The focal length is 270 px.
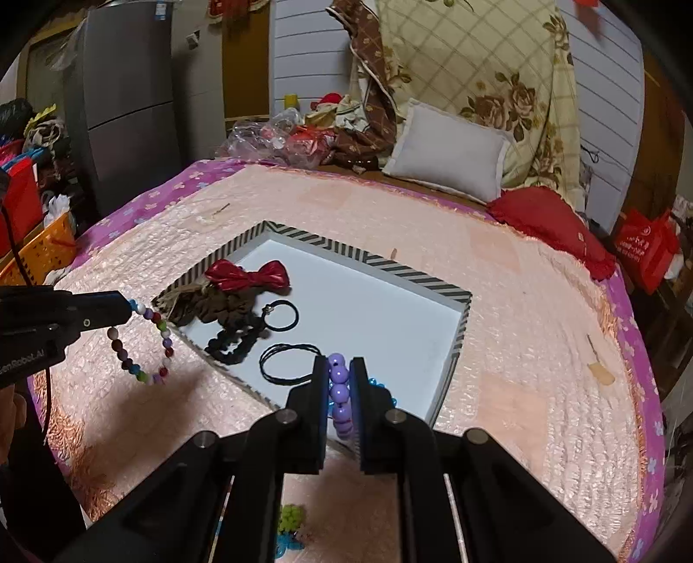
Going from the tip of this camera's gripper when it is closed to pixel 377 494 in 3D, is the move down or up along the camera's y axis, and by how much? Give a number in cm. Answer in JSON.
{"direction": "down", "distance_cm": 12.4}

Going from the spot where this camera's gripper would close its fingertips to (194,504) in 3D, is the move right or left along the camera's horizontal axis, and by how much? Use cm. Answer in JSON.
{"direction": "left", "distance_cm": 3.3}

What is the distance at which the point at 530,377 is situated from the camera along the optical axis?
0.804 ft

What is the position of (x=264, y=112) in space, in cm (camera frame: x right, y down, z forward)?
(-36.2, -94.9, 109.6)

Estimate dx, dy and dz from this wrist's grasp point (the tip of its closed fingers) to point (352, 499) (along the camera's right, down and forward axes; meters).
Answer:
(0.013, 0.126, 0.037)

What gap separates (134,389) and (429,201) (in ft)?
2.177

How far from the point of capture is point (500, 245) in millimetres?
447

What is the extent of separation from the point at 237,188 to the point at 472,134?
2.685 feet

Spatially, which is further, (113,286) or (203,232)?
(203,232)

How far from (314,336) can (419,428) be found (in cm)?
22.7

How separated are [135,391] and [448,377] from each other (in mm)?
327

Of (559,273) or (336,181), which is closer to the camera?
(559,273)

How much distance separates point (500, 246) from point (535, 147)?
600 millimetres

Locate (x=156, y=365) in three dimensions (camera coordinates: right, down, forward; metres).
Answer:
(-0.204, 0.079, 0.246)

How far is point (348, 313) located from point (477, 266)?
249 mm

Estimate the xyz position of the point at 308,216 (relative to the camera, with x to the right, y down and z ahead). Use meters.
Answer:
(-0.052, -0.156, 0.502)

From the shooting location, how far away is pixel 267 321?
30.1 centimetres

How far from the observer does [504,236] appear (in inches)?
18.53

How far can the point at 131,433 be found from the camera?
183 millimetres

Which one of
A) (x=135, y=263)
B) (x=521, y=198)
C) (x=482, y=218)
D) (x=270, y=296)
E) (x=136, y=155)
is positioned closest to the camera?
(x=270, y=296)

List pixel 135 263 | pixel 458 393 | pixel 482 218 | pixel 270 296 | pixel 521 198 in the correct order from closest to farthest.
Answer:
1. pixel 458 393
2. pixel 270 296
3. pixel 135 263
4. pixel 482 218
5. pixel 521 198

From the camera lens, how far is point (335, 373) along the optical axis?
0.406 ft

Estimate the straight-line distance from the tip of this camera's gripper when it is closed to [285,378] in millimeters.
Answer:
136

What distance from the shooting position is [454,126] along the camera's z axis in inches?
29.42

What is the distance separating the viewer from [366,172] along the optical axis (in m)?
0.851

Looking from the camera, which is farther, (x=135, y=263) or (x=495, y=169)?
(x=495, y=169)

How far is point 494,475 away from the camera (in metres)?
0.045
